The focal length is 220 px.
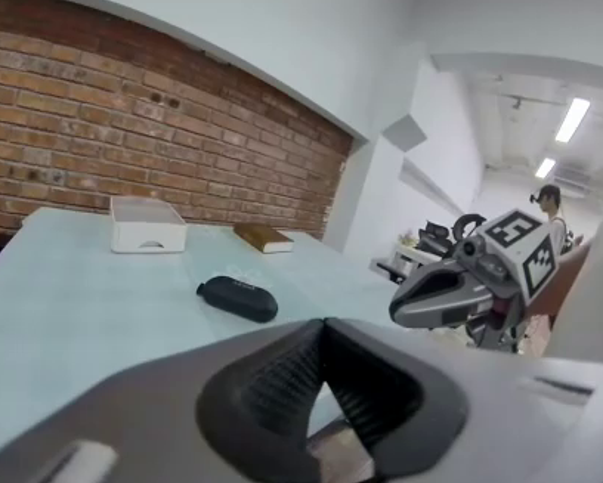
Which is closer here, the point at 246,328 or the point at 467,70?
the point at 246,328

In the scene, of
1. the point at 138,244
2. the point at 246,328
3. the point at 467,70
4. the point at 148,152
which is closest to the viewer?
the point at 246,328

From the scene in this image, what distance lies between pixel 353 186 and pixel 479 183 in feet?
14.690

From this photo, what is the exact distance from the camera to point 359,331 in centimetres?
10.3

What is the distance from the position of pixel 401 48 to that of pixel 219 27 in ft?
3.895

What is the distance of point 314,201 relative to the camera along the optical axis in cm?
135.4

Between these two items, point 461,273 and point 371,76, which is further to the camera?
point 371,76

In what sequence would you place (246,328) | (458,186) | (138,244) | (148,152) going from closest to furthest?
(246,328) < (138,244) < (148,152) < (458,186)

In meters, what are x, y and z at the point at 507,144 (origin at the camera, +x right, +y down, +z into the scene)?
(3.962, -1.770, 3.026)

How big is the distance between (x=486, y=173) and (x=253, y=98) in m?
5.387

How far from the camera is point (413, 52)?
3.273 feet

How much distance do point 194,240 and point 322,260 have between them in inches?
20.03

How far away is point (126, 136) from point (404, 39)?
69.52 inches

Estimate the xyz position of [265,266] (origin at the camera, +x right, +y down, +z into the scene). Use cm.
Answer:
(-11.7, 8.2, 72.0)

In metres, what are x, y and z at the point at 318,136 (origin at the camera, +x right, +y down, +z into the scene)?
(0.094, -0.598, 1.178)

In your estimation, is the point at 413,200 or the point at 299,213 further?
the point at 413,200

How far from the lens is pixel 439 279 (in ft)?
0.803

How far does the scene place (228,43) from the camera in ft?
1.953

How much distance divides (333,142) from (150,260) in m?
1.148

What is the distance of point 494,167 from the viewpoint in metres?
3.776

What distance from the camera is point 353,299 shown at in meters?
0.668

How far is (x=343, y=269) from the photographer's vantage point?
2.965 feet

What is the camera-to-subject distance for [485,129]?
2.934m
